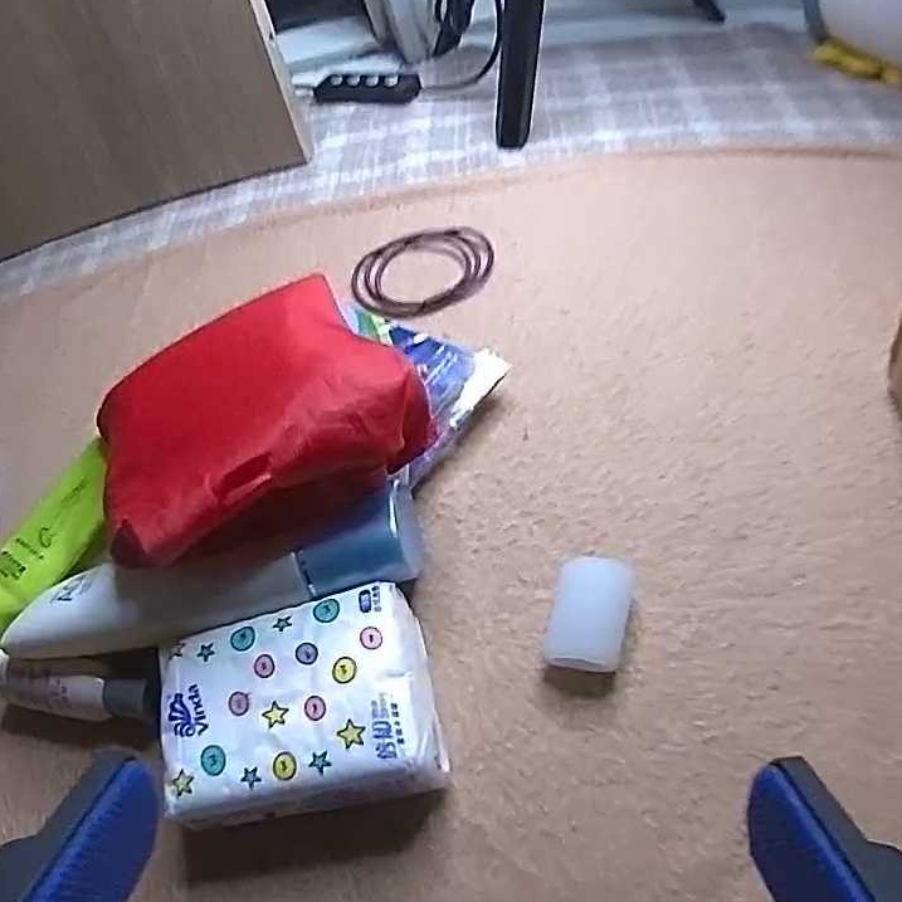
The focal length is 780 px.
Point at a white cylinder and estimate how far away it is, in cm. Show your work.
Location: (594, 588)
Endpoints: (579, 670), (598, 556)
Apparent size = sqrt((598 - 579)**2 + (670 - 556)**2) = 116 px
Physical size ~ 3.2 cm
Distance from the camera = focal length * physical size / apparent size = 780 * 3.2 / 116 = 21.5 cm
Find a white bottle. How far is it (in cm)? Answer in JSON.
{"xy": [42, 684], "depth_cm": 22.8}
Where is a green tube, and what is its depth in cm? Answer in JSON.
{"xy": [63, 526], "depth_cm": 26.8}
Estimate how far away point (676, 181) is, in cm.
30.0
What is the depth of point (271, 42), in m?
0.33
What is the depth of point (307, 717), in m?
0.19
